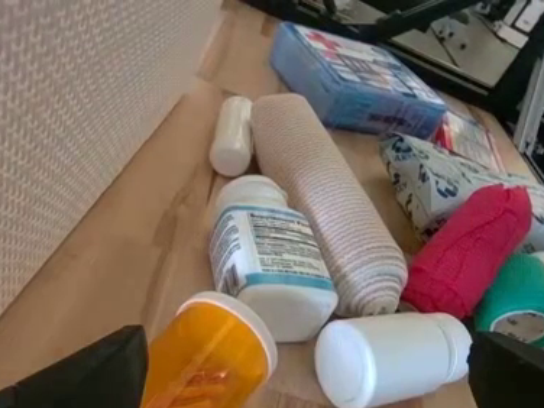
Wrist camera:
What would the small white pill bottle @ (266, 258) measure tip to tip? 90 mm
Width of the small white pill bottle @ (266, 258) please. 55 mm
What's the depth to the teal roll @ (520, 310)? 271 mm
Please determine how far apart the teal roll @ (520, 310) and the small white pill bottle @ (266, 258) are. 160 mm
